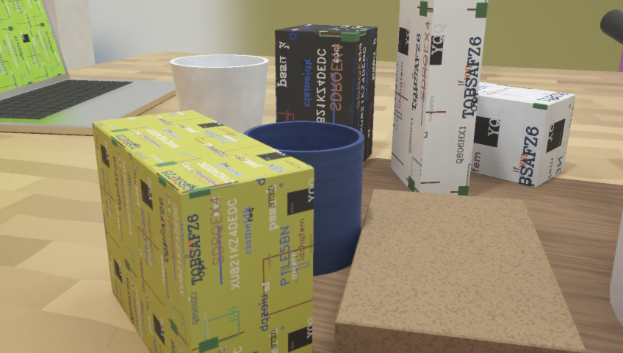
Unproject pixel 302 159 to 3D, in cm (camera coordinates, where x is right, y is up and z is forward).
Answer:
(-0.5, 0.9, 31.5)

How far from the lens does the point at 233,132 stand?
0.27 m

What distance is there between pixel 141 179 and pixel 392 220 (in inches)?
7.15

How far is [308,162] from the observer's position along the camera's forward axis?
1.036 feet

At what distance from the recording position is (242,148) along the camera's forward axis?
24.3 cm

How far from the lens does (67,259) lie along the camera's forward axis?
14.07 inches

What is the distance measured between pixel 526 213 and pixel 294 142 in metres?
0.16

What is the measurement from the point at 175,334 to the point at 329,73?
0.31m

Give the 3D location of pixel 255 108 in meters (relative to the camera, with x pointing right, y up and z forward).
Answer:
(-0.045, 0.055, 0.458)

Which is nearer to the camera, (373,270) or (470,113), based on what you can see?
(373,270)

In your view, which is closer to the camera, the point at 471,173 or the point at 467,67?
the point at 467,67

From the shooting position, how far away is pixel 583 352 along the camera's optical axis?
236mm

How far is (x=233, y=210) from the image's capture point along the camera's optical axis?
206mm

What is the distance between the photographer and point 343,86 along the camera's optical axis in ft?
1.61

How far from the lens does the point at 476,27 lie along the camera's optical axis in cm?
41.6

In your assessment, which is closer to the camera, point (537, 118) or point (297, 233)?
point (297, 233)

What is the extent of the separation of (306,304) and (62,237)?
224 millimetres

